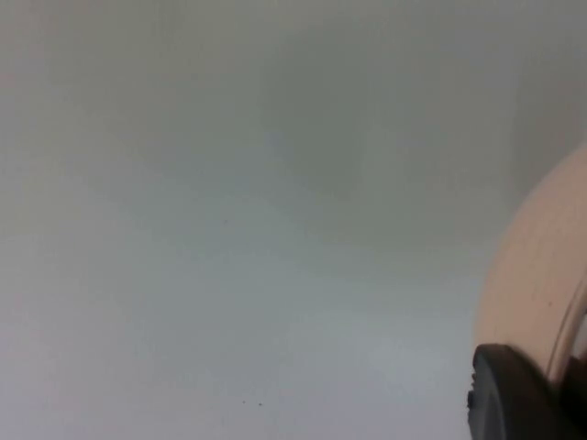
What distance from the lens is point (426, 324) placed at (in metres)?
0.27

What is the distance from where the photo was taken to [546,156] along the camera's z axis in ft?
0.85

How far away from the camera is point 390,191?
261mm

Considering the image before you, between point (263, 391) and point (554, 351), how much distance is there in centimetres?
19.0

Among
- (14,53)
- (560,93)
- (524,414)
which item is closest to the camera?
(524,414)

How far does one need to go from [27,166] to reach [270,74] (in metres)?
0.11

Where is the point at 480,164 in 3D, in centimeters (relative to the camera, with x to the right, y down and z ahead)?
(8.4, -3.0, 25.9)

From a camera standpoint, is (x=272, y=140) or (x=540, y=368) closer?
(x=540, y=368)

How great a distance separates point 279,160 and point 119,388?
0.13 meters

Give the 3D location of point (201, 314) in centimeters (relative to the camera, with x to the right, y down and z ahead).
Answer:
(-4.5, 4.0, 26.3)

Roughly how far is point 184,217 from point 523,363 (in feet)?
0.58

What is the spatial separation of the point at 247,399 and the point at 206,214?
9.1 centimetres

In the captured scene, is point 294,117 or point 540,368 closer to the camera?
point 540,368

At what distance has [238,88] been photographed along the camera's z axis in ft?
0.82

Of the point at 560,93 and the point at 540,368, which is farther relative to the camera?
the point at 560,93

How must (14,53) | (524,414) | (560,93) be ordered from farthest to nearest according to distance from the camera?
1. (560,93)
2. (14,53)
3. (524,414)

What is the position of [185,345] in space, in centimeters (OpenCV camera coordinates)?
(-5.2, 5.4, 26.4)

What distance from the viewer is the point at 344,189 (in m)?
0.26

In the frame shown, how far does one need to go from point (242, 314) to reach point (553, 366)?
0.18 metres

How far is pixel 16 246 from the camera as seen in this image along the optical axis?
25.1cm

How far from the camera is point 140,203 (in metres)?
0.25

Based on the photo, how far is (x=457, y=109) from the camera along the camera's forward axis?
256 millimetres

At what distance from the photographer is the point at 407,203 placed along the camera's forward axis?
0.861 feet
